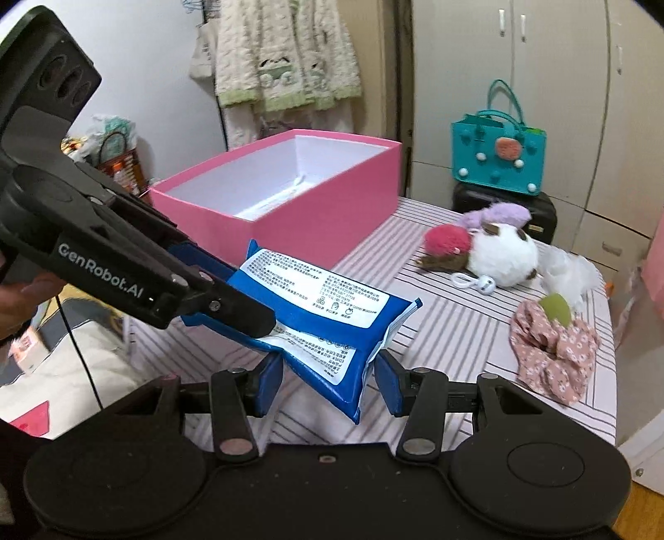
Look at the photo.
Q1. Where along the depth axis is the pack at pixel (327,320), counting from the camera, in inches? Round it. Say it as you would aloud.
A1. six inches

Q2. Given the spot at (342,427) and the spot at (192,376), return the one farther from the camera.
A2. the spot at (192,376)

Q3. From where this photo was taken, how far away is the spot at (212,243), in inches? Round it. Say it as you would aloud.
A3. eleven inches

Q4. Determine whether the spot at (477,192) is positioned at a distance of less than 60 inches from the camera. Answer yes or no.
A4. yes

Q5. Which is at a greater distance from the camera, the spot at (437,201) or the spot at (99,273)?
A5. the spot at (437,201)

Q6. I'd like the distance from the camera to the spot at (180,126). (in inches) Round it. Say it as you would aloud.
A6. forty-nine inches

